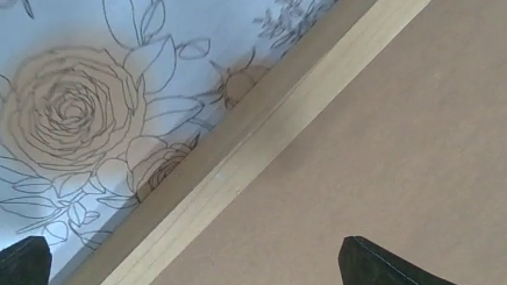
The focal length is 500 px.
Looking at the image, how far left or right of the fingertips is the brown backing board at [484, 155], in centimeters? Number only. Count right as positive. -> +13.0
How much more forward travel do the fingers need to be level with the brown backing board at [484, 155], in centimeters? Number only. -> 7.3
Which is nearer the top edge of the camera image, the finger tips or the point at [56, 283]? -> the finger tips
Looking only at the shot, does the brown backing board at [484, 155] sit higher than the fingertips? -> yes
